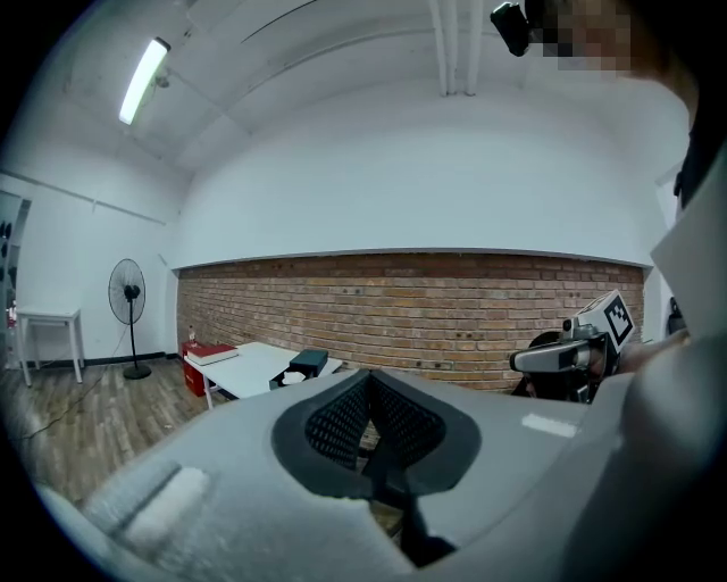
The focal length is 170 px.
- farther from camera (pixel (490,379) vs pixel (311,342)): pixel (311,342)
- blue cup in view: No
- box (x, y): (294,377)
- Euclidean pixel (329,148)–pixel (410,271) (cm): 106.5
